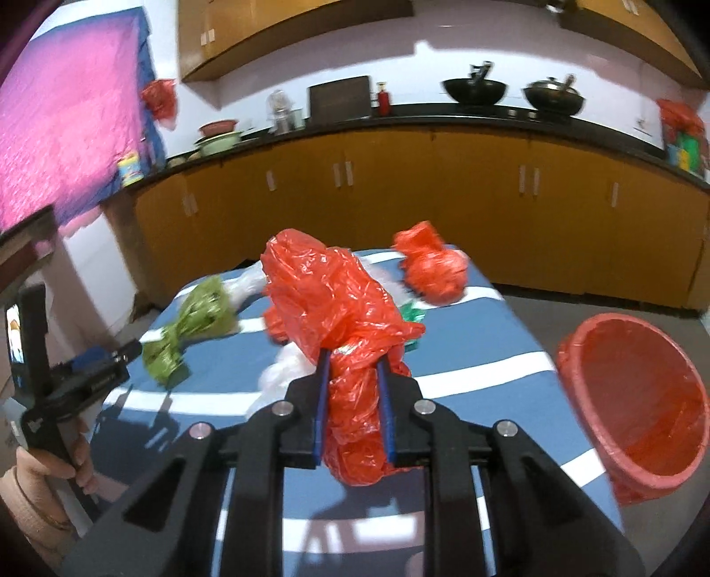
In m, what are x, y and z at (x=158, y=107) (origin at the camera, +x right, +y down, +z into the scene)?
(-1.304, -1.222, 1.155)

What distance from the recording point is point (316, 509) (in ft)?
0.496

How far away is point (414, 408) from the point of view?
7.7 centimetres

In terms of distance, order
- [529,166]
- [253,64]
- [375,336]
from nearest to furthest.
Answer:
[375,336], [529,166], [253,64]

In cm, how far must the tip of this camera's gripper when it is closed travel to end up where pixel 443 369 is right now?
15.9

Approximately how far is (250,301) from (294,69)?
177.6cm

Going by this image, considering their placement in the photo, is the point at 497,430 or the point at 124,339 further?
the point at 124,339

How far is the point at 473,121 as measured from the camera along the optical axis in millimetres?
776

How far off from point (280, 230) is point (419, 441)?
1.439 m

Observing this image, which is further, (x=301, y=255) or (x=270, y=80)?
(x=270, y=80)

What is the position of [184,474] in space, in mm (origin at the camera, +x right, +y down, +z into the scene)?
(-43, 47, 47)

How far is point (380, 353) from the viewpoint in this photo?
11.3 cm

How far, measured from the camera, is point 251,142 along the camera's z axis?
3.815ft

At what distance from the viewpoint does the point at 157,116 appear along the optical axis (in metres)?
1.203

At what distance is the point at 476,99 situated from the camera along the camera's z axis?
0.882m

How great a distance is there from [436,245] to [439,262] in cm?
3.5

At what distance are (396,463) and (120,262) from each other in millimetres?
1931

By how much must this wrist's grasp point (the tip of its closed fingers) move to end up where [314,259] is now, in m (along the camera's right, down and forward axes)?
(-0.021, -0.052, 0.009)

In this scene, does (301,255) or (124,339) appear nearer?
(301,255)

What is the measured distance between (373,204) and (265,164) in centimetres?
59.3

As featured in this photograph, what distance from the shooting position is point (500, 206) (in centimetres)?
91.7

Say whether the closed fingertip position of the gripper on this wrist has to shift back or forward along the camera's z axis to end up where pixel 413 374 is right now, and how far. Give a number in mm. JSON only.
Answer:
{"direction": "forward", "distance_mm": 126}

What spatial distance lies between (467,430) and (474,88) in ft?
4.059

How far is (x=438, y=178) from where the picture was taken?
3.155ft

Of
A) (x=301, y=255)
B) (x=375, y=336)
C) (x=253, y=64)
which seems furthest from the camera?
(x=253, y=64)

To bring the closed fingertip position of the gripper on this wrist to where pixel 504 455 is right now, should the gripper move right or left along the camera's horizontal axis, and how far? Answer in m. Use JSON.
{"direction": "right", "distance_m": 0.040}

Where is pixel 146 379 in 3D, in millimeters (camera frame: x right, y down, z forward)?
(-279, 121, 274)
